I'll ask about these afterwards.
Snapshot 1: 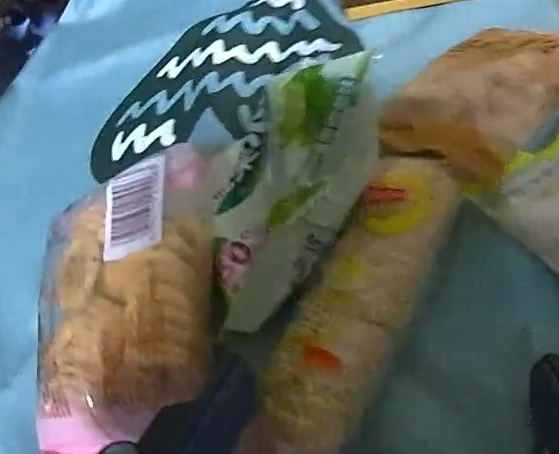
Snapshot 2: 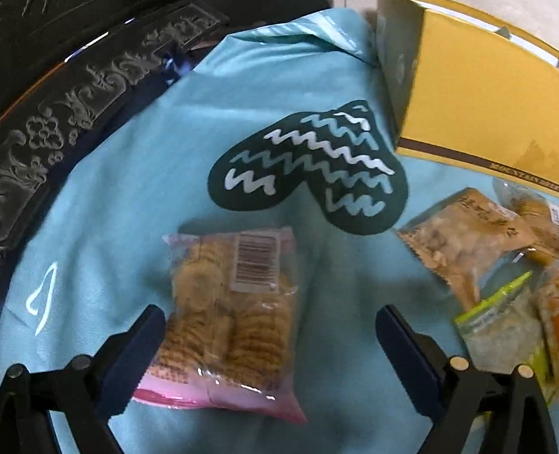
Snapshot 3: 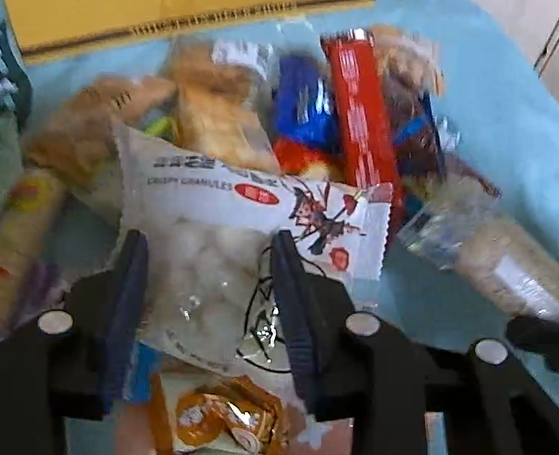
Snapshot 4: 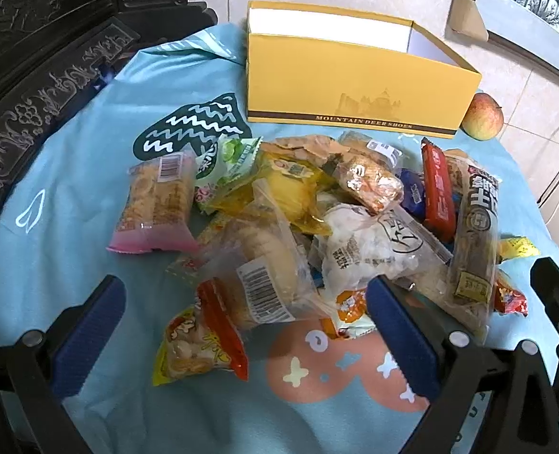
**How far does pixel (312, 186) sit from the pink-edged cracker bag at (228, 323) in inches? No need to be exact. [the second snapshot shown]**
~4 in.

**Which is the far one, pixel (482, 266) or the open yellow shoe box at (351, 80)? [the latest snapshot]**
The open yellow shoe box at (351, 80).

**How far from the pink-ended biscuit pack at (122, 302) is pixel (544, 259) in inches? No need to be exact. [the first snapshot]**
~5 in.

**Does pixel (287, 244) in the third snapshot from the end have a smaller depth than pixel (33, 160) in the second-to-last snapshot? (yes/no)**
Yes.

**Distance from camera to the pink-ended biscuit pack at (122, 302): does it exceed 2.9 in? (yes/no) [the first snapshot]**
Yes.

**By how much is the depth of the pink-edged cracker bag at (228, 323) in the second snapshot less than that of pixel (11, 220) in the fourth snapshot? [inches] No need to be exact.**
4 in.

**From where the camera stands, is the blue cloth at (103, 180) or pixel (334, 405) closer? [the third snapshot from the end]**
Pixel (334, 405).

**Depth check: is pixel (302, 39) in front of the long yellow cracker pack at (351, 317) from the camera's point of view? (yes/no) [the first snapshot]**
No.

